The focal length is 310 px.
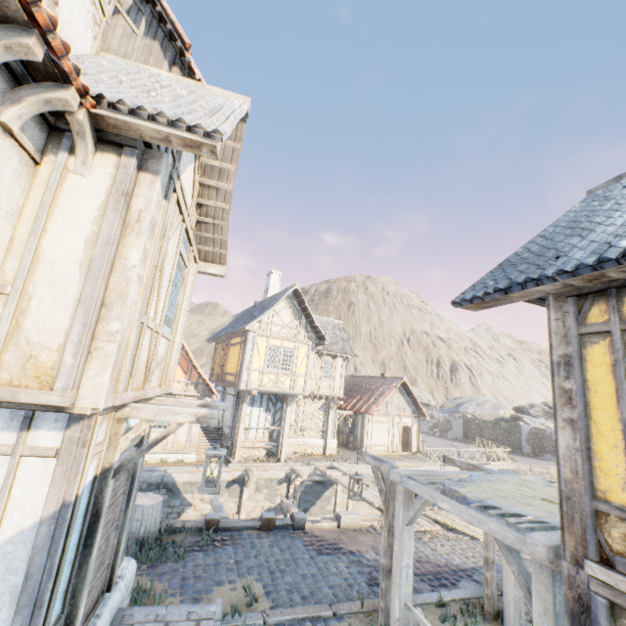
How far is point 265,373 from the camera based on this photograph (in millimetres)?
17016

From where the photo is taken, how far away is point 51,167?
11.1 ft

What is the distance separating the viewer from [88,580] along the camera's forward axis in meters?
3.76

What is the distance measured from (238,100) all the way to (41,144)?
13.6 ft

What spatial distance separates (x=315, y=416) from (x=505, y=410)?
102 feet

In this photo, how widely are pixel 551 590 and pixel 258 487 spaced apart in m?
14.8

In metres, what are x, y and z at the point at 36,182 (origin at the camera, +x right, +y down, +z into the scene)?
(-2.92, -1.38, 3.31)

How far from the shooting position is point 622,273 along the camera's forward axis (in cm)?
302

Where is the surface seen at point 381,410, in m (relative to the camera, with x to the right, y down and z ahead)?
(5.48, 7.74, 24.89)

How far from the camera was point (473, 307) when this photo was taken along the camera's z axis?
4602mm

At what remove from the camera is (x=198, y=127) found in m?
3.42

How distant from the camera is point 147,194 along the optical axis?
3664mm

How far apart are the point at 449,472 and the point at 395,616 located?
267 centimetres

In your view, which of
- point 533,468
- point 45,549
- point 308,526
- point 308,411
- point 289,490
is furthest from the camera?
point 533,468

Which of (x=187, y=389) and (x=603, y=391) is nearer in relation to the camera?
(x=603, y=391)

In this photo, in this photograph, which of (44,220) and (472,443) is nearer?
(44,220)

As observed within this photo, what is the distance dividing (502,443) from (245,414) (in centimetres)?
3239

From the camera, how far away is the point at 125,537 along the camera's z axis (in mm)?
5672

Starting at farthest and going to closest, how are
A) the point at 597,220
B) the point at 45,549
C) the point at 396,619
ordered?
1. the point at 396,619
2. the point at 597,220
3. the point at 45,549

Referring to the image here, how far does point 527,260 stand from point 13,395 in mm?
5977

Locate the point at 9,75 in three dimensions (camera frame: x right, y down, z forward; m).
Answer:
(-2.73, -2.13, 2.82)

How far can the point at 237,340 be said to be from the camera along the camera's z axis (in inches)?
731
